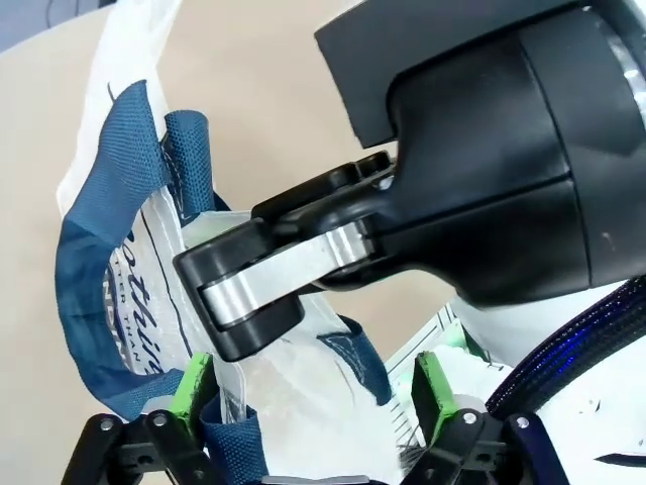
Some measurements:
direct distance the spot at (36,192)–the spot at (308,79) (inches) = 14.8
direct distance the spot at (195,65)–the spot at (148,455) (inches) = 16.6
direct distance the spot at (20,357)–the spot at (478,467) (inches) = 15.9
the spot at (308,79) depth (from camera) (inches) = 18.8
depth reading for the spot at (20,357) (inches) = 11.0
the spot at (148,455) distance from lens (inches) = 3.4
